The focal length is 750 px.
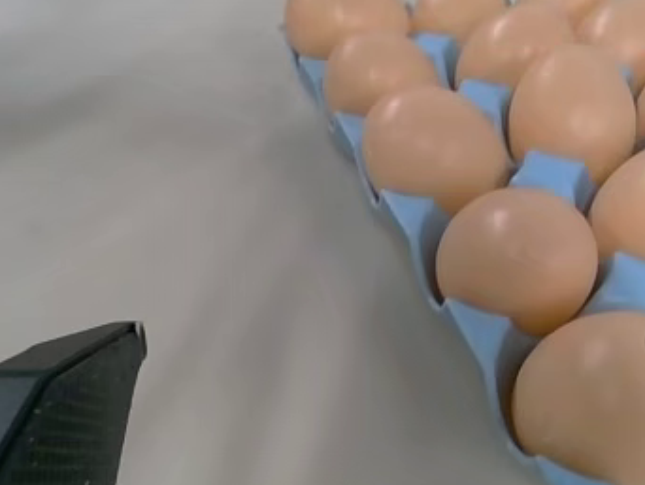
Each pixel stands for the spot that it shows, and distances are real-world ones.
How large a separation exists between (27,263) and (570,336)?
179 millimetres

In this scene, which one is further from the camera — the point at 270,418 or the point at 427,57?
the point at 427,57

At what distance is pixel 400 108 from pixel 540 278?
0.247 feet

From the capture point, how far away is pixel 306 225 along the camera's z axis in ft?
0.87

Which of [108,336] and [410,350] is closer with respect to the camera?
[108,336]

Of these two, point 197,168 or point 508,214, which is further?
point 197,168

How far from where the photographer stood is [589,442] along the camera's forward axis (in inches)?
6.13

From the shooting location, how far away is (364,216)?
0.27 metres

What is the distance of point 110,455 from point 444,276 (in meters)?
0.12

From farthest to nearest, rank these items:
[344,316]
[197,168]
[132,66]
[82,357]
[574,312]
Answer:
[132,66]
[197,168]
[344,316]
[574,312]
[82,357]

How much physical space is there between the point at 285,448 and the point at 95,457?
0.362ft

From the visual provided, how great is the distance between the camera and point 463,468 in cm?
18.3

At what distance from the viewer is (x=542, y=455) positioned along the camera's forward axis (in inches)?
6.24

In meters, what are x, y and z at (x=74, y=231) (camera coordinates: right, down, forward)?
(-0.087, -0.004, 0.267)

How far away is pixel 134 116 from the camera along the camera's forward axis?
0.33m

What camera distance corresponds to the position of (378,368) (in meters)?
0.21

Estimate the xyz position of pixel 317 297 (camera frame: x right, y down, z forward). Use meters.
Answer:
(-0.001, 0.017, 0.236)

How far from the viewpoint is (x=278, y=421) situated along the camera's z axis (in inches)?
7.74

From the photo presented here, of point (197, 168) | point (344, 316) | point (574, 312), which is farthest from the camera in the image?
point (197, 168)

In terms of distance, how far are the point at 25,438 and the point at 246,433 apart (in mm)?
130

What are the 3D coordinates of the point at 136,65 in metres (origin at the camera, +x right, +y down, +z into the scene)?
(-0.087, -0.084, 0.363)

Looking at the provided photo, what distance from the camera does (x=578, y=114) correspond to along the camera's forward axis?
0.24m
